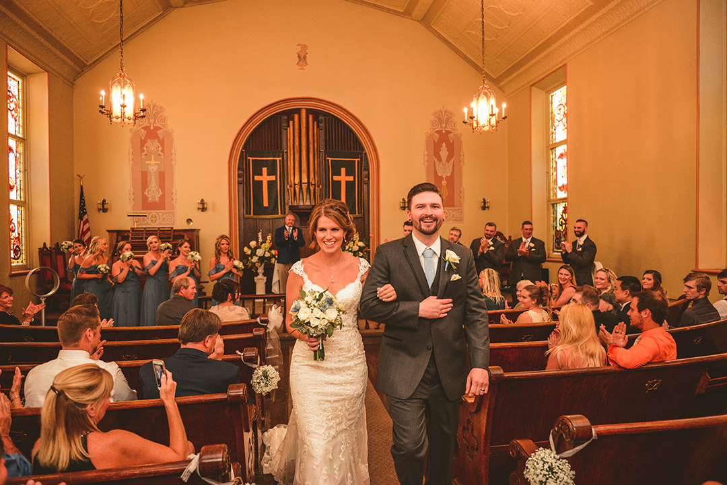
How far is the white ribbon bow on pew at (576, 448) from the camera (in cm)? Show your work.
Endpoints: (549, 440), (597, 438)
Physical span ~ 18.7 cm
Span in the image = sqrt((597 - 549)**2 + (440 - 438)**2) = 48 px
Focal length ~ 470 px
Depth = focal length * physical span / span in the image = 470 * 18.7 / 48 = 183.1 cm
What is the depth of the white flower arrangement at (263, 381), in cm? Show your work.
Endpoints: (265, 365), (265, 395)
Physical span ~ 20.5 cm
Span in the image = 395 - 365 = 30 px
Depth = focal length * physical span / span in the image = 470 * 20.5 / 30 = 321.2 cm
